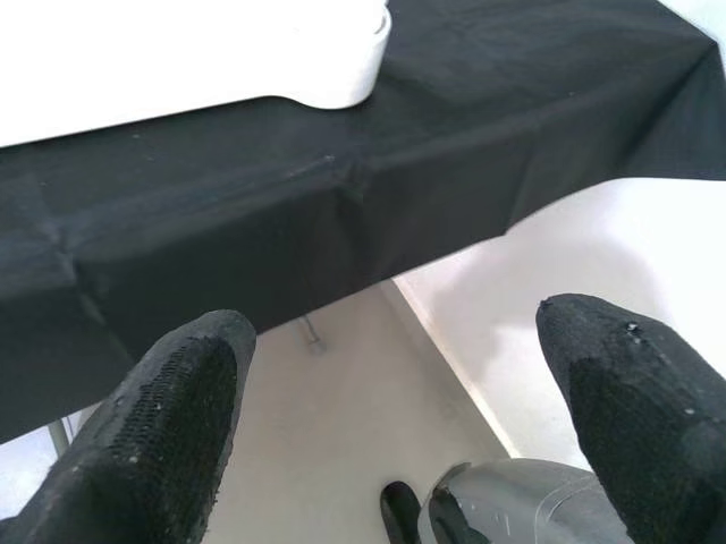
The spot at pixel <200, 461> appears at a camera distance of 7cm.
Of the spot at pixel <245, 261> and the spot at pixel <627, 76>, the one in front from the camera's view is the spot at pixel <245, 261>.
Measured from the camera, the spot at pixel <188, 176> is 20cm away.
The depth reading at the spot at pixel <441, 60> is 28cm.
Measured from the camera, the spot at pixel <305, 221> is 23cm away.
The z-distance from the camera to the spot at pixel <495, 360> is 80cm.
